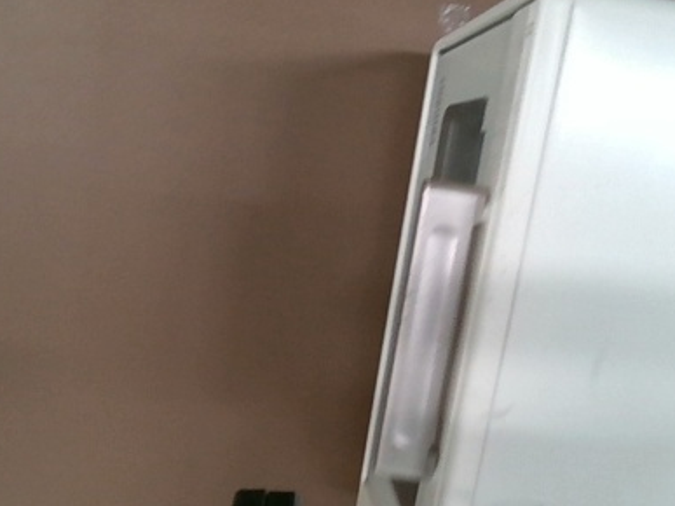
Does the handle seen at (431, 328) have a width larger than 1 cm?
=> yes
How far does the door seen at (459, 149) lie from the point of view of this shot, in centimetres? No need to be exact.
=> 34 cm
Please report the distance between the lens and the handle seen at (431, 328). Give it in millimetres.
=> 289 mm
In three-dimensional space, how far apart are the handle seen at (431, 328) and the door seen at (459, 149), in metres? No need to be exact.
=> 0.10 m
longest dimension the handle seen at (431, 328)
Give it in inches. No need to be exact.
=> 5 in
